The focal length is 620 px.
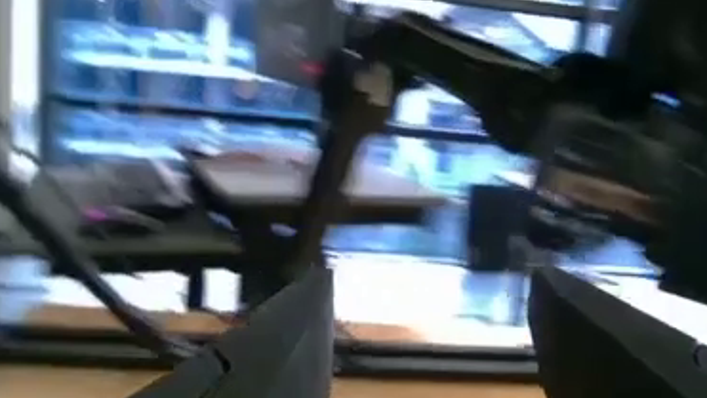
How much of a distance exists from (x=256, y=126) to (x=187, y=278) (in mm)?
2723

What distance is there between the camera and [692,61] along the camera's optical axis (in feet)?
0.936

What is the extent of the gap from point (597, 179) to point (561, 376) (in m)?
0.167

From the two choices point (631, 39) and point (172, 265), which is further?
point (172, 265)

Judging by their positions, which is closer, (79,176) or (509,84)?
(509,84)

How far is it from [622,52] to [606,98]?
0.025m

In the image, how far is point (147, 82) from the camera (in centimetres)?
359.7

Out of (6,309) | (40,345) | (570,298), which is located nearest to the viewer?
(570,298)

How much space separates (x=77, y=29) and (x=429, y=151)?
84.25 inches

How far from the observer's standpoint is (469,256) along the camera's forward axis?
12.246 feet

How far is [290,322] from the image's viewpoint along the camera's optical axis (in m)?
0.082

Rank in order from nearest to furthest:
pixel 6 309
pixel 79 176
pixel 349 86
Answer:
pixel 349 86 < pixel 6 309 < pixel 79 176

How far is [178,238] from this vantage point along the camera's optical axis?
1.049 metres

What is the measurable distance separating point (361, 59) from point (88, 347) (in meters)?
0.493

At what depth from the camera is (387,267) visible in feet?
12.221

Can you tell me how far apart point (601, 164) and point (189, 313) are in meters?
0.778

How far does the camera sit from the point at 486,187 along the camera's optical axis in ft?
11.939

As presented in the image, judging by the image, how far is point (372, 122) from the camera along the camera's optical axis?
61.0 cm

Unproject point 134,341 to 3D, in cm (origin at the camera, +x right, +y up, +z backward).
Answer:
(-27.0, -17.7, -78.1)

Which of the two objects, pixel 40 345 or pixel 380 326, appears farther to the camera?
pixel 380 326

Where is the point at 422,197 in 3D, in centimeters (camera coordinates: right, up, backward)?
(13.7, 0.4, -121.2)

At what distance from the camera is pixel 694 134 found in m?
0.260

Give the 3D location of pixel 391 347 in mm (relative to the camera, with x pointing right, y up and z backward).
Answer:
(53, -201, -843)
